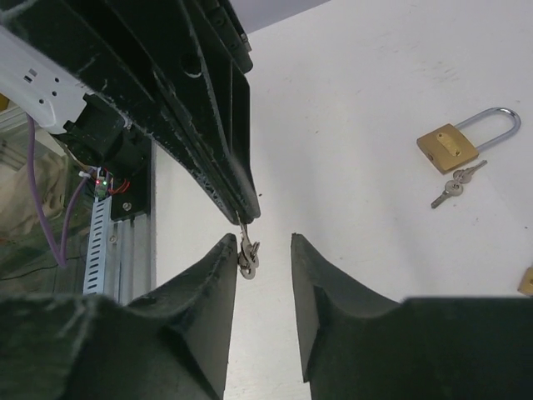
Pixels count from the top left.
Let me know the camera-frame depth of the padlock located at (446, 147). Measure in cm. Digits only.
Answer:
39.3
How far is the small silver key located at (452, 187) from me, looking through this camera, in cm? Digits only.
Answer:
38.2
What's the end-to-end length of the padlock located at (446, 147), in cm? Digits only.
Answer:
12.3
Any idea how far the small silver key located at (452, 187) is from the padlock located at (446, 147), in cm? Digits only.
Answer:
5.0
